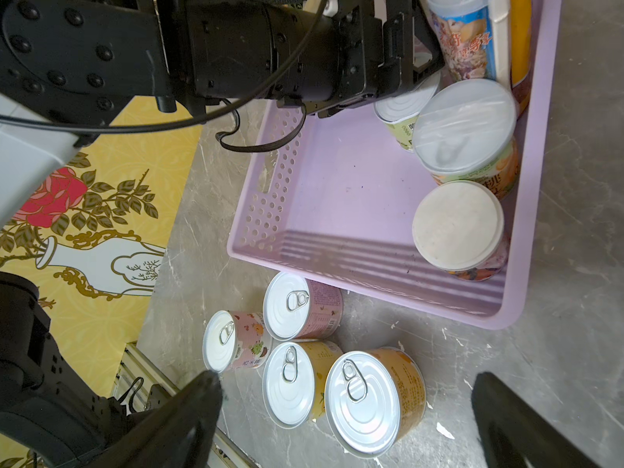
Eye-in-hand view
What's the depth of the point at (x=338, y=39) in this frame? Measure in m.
In camera coordinates, the point at (x=338, y=39) has a depth of 0.202 m.
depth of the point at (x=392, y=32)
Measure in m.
The z-distance from the camera to the point at (x=392, y=32) is 0.186 m.
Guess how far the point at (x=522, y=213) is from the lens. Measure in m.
Looking through the camera, the point at (x=522, y=213) is about 0.158 m away.
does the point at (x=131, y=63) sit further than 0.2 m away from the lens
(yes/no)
no
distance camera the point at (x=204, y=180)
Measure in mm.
From the lens, the point at (x=204, y=180) is about 682 mm away.
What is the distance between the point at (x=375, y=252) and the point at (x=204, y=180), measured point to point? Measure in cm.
The real-world distance between the point at (x=375, y=252) and the point at (x=204, y=180) is approximately 51.9 cm.
